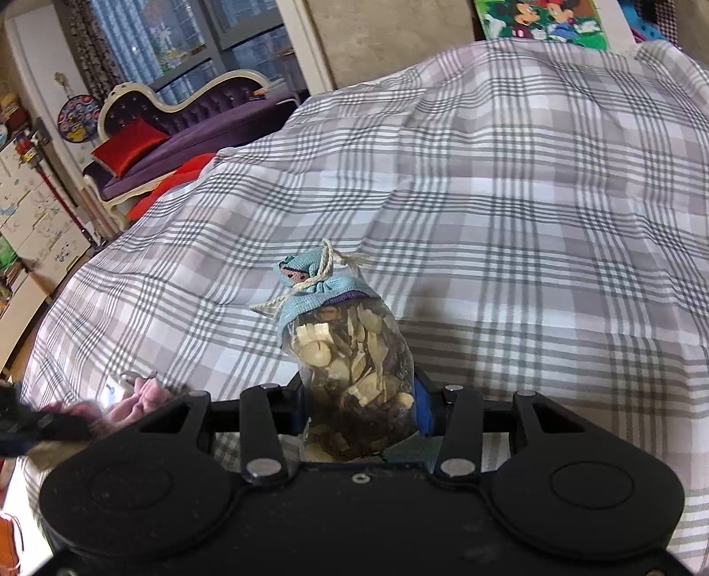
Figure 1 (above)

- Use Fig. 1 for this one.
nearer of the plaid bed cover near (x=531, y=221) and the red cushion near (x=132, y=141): the plaid bed cover
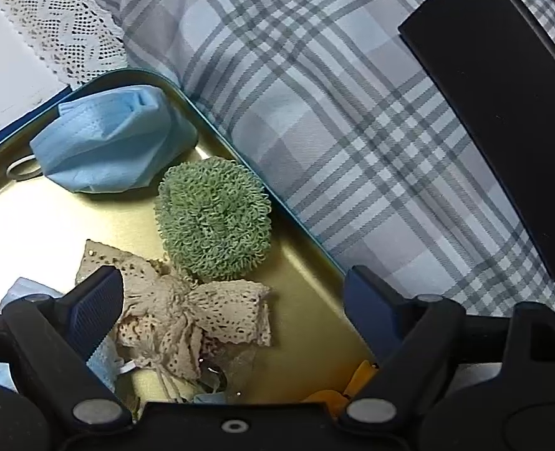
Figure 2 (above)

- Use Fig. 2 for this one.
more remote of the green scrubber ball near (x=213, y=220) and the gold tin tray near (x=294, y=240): the gold tin tray
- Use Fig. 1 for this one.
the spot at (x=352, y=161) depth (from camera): 0.38 m
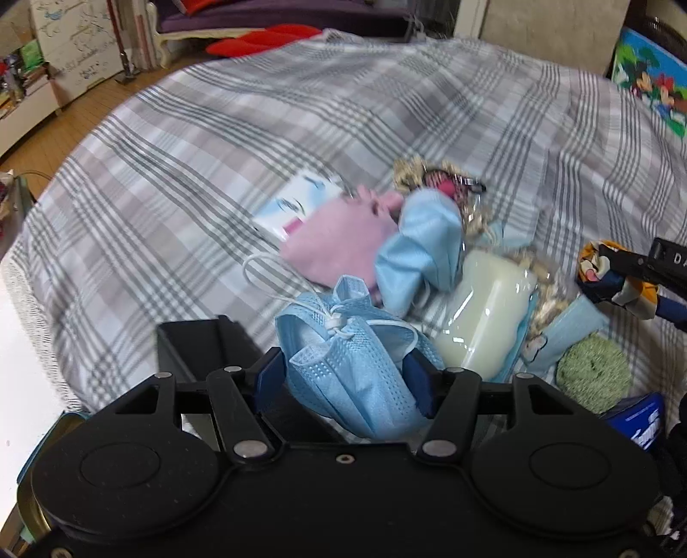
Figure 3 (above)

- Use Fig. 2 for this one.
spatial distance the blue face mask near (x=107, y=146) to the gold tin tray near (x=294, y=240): 0.12 m
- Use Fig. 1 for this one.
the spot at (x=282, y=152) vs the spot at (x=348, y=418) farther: the spot at (x=282, y=152)
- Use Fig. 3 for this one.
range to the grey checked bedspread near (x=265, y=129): 0.34 m
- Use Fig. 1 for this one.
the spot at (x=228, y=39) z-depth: 1.34 m
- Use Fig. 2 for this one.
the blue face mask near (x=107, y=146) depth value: 0.22 m
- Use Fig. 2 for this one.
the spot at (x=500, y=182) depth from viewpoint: 0.22 m
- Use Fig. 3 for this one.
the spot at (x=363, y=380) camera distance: 0.12 m
